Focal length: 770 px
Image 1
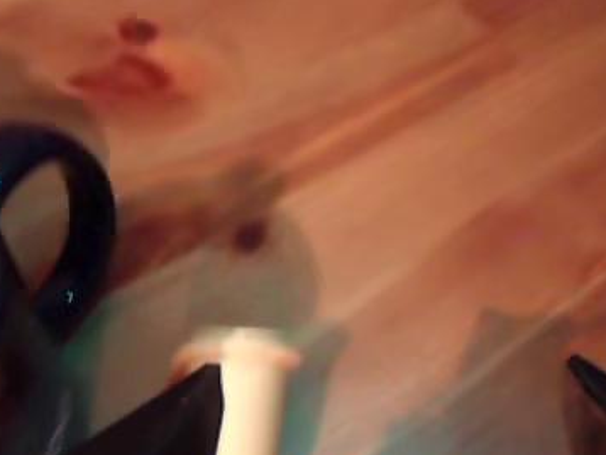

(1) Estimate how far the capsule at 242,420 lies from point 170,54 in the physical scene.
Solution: approx. 166 mm
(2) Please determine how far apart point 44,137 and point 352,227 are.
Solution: approx. 118 mm
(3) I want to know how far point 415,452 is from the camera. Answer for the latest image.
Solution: approx. 240 mm
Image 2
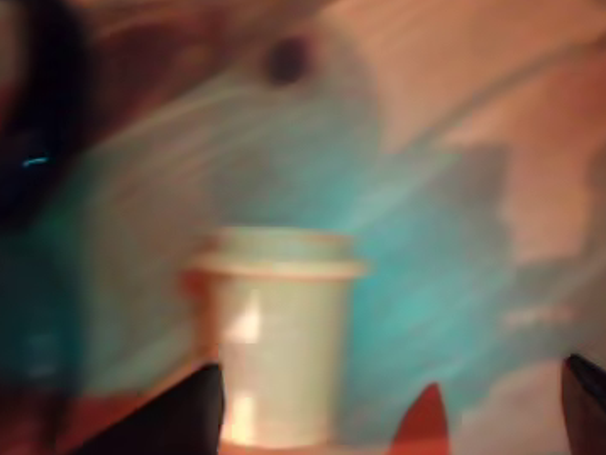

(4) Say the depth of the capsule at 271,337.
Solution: approx. 154 mm
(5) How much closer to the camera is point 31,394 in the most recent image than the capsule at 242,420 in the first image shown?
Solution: 40 mm
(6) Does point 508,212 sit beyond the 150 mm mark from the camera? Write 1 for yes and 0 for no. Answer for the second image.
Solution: 1
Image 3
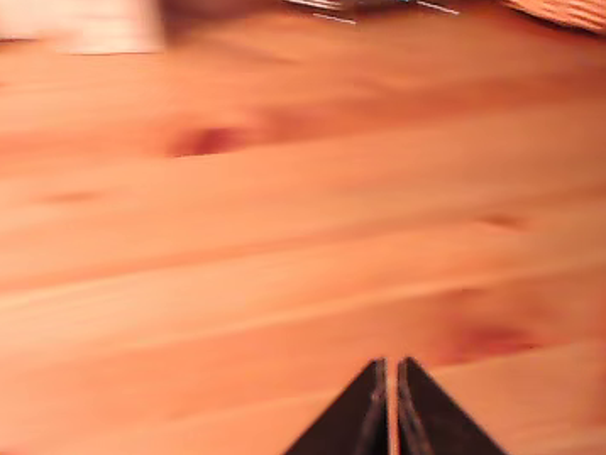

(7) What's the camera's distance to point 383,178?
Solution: approx. 466 mm
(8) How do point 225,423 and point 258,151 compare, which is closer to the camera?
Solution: point 225,423
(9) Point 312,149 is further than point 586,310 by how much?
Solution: approx. 107 mm
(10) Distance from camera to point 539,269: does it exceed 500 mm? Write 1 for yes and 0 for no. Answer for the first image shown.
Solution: 0
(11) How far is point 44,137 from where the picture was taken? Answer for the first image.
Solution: approx. 203 mm
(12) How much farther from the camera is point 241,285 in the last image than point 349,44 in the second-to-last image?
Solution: 210 mm
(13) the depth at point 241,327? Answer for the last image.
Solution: approx. 385 mm
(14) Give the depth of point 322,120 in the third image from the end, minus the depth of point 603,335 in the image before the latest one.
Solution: 119 mm
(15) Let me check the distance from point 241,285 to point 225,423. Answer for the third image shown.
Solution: approx. 83 mm
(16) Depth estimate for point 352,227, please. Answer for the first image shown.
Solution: approx. 282 mm
